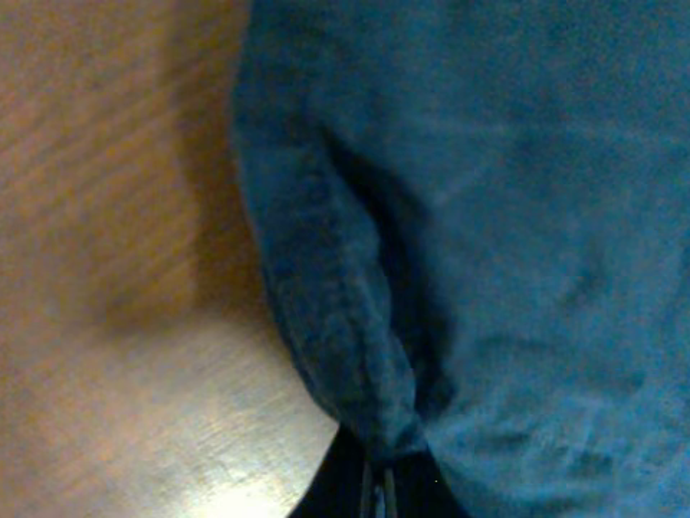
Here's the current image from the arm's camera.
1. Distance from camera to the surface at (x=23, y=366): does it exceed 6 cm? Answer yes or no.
Yes
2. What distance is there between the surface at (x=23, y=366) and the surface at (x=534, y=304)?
It comes to 10.1 cm.
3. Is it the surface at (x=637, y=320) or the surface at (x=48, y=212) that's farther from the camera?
That would be the surface at (x=637, y=320).
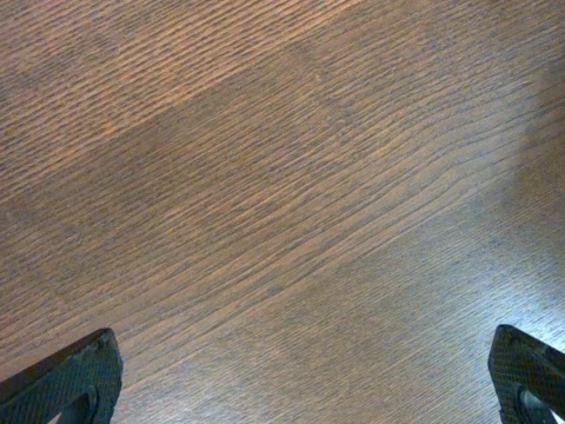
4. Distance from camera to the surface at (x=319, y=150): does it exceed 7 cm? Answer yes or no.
Yes
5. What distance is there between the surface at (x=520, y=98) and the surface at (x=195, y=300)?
It comes to 19.0 cm.
